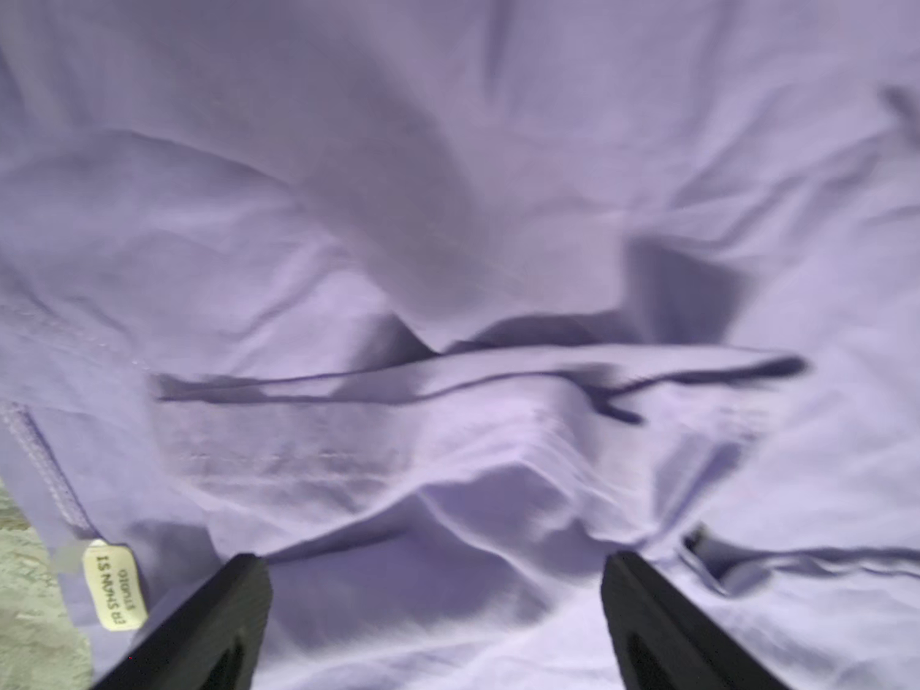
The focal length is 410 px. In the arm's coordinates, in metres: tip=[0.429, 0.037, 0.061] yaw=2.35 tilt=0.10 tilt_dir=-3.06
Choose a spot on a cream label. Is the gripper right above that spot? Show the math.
Cream label: pixel (115, 586)
Where the gripper would land: (428, 451)
Gap right in the image: about -0.122 m
Gap up in the image: about -0.058 m
Image right, in the arm's axes = (cos(yaw), sin(yaw)) = (cos(2.35), sin(2.35)) = (-0.703, 0.711)
Image up, in the arm's axes = (-sin(yaw), cos(yaw)) = (-0.711, -0.703)
Move = gap right * image right + gap up * image up = -0.122 * (-0.703, 0.711) + (-0.058) * (-0.711, -0.703) = (0.127, -0.046) m
Target = tip + move = (0.429, 0.037) + (0.127, -0.046) = (0.556, -0.009) m
Length of the move = sqrt(0.127^2 + (-0.046)^2) = 0.135 m
Lined up (within 0.02 m)? 0.135 >= 0.02, so no
